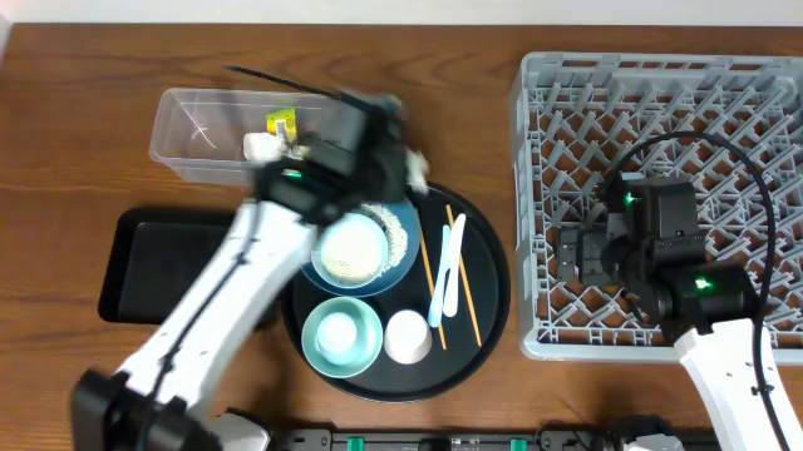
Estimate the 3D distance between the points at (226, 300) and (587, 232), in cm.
42.0
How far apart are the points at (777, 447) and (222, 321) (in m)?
0.429
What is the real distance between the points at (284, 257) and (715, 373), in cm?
36.8
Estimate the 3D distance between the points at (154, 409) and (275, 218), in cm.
19.6
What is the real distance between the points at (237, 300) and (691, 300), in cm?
37.8
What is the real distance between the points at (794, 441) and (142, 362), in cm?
48.7
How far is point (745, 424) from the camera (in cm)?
44.1
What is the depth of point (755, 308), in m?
0.482
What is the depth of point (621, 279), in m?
0.628
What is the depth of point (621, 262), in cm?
62.5
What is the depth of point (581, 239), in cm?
66.5
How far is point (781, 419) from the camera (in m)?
0.438
